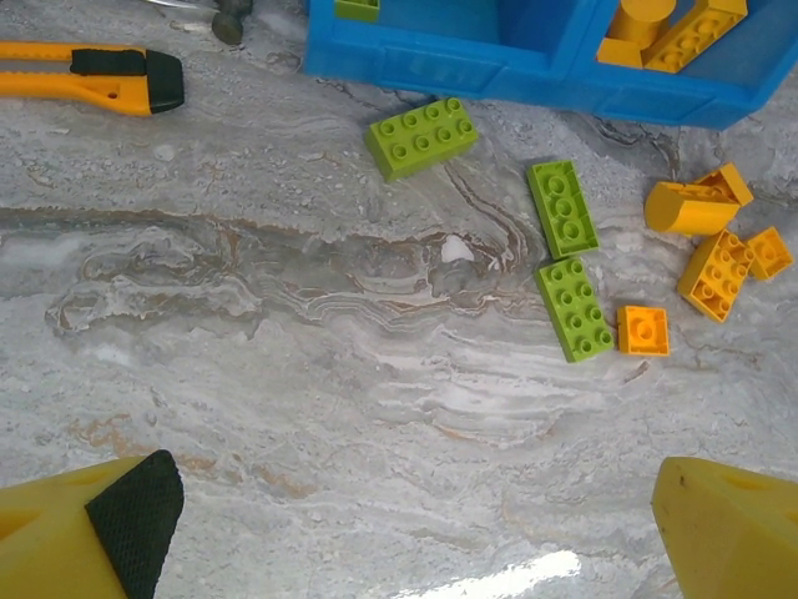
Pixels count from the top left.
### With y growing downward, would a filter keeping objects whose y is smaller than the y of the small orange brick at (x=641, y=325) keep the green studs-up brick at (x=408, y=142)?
yes

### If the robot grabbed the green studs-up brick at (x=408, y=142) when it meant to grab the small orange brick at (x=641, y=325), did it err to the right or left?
left

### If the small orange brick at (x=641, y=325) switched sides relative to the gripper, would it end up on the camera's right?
no

